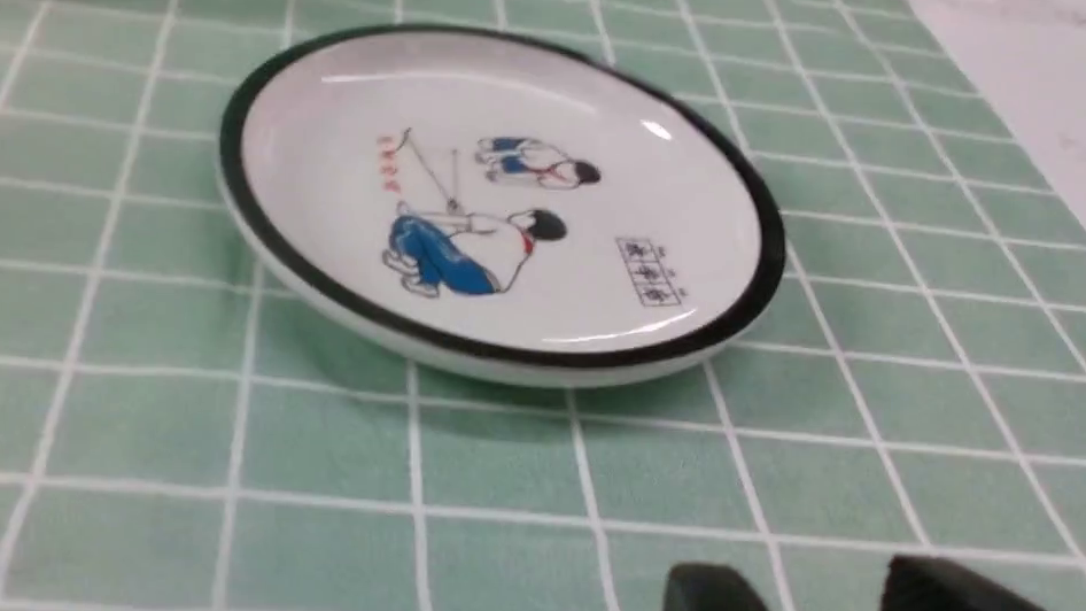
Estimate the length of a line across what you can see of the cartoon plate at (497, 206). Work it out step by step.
Real span ~ 18.5 cm
Edge pixels: (220, 151), (783, 264)
Span in the image = sqrt((783 - 220)**2 + (264 - 151)**2) = 574 px
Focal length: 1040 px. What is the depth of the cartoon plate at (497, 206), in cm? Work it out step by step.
Depth = focal length * real span / span in the image = 1040 * 18.5 / 574 = 33.5 cm
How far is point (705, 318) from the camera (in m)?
0.33
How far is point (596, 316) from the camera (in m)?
0.33
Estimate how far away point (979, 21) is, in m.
0.58
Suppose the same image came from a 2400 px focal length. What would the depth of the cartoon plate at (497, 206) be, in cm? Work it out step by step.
Depth = focal length * real span / span in the image = 2400 * 18.5 / 574 = 77.4 cm
